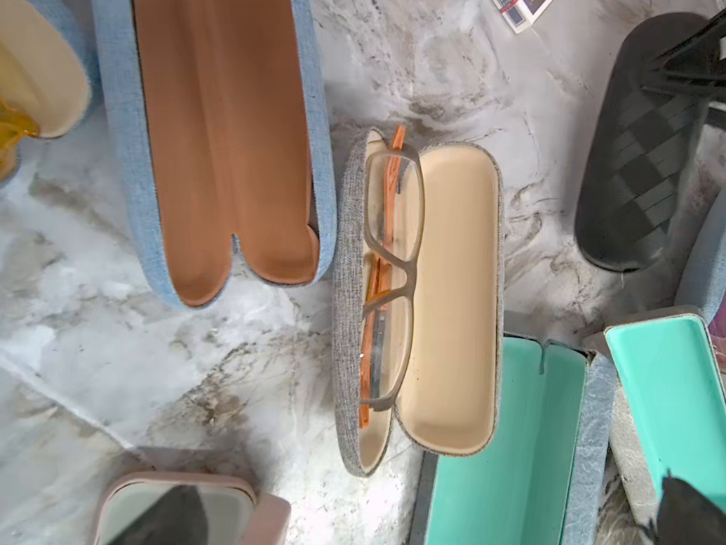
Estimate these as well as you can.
nearest pick (pixel (210, 291), pixel (313, 382)): pixel (210, 291)
pixel (393, 274) distance from lens (inches): 9.5
sensor-to-pixel (33, 371) distance (inches): 8.9
camera-nearest of pixel (307, 88) and pixel (100, 491): pixel (307, 88)
